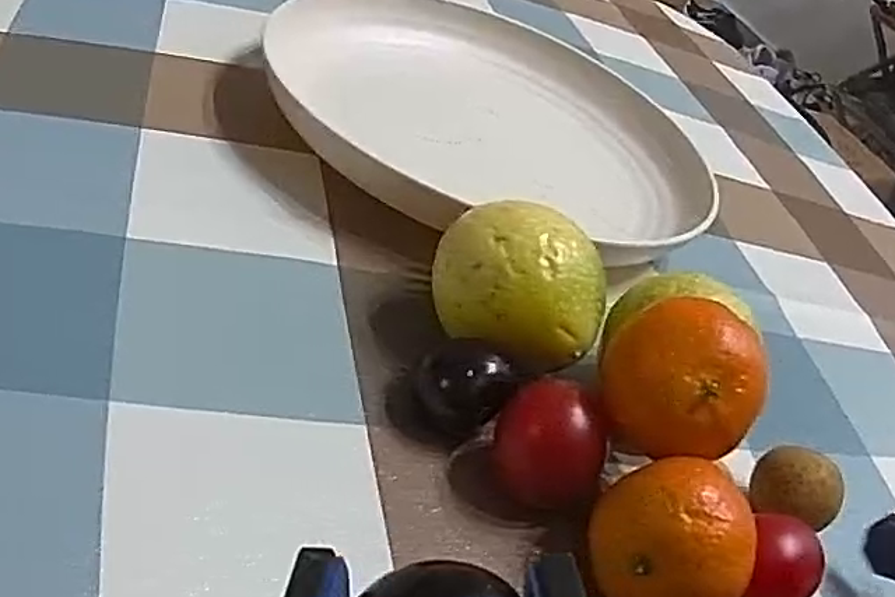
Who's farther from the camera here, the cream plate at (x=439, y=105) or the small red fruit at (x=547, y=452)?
The cream plate
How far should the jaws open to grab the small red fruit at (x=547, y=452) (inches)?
1.1 inches
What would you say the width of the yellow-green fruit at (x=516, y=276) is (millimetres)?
49 millimetres
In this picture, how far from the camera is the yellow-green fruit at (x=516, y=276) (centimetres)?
22.6 centimetres
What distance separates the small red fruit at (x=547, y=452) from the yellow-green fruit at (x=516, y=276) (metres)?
0.049 metres
